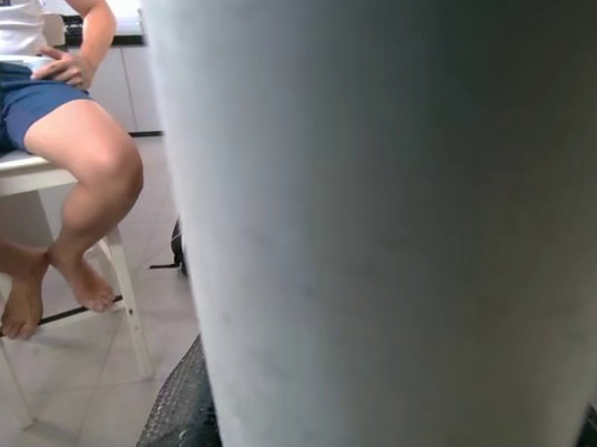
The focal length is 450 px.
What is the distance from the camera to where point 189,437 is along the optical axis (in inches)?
2.56

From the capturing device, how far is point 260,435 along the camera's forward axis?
0.216 feet

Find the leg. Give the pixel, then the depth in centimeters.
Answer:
(400, 226), 5.3 centimeters

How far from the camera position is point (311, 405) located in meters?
0.063

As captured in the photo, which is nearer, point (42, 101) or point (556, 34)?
point (556, 34)

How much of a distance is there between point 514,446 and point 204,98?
64mm

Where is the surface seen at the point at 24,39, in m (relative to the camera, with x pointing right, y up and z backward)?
(-0.598, 0.403, -1.000)

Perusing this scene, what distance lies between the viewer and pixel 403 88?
0.048 m

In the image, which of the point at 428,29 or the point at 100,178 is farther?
the point at 100,178

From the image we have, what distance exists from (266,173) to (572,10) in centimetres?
3.6

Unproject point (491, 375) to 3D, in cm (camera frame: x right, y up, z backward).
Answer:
(2.6, -2.1, -5.9)

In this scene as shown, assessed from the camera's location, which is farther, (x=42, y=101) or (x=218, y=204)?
(x=42, y=101)

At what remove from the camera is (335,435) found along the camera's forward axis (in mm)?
64

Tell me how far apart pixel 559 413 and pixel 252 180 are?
5.5 cm

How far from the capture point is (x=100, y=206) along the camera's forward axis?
0.932 metres

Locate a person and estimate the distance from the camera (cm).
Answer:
(57,138), 89.9 cm

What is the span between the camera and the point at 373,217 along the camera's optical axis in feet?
0.173

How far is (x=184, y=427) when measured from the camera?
0.066 metres

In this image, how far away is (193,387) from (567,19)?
0.068 meters
